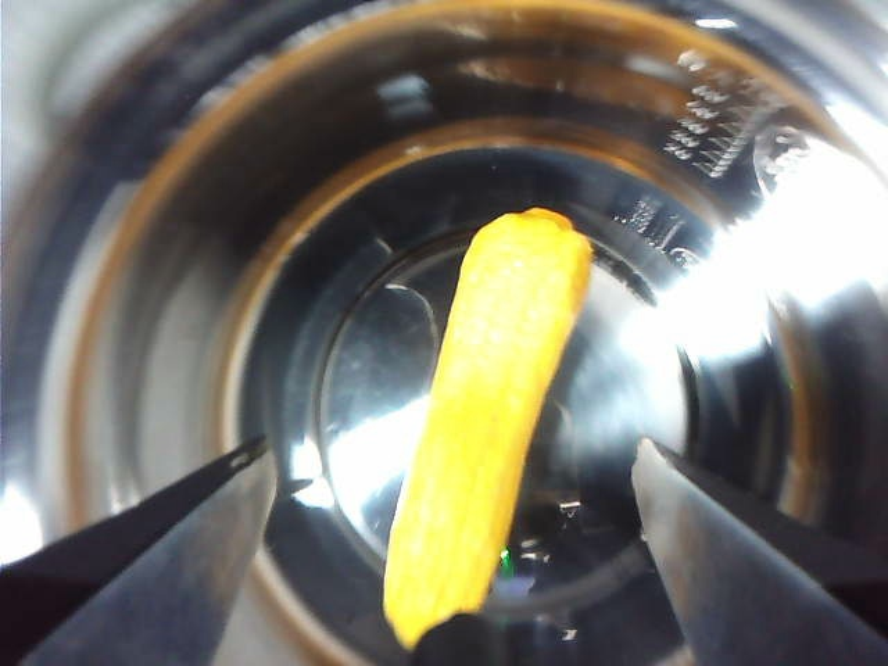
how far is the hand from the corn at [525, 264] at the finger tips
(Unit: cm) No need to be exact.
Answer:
7
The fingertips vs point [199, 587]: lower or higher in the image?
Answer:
higher
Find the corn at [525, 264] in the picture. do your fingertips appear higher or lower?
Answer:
lower
